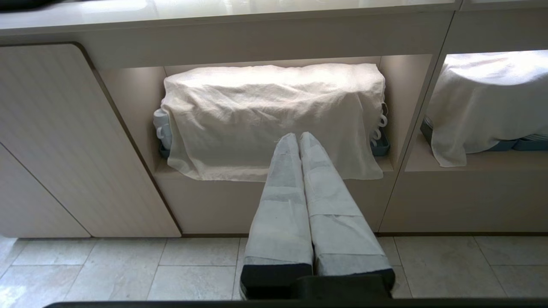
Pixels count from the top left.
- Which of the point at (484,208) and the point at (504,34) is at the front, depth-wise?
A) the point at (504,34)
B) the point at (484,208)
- A)
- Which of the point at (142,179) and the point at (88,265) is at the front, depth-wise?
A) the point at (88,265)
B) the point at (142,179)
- B)
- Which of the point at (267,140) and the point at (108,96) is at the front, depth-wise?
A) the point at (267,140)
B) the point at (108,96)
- B)
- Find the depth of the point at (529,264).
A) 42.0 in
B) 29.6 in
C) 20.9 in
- A)
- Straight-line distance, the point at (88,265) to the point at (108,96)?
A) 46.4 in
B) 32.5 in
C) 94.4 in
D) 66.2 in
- B)
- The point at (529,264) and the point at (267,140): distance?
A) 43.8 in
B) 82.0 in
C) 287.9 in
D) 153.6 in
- A)
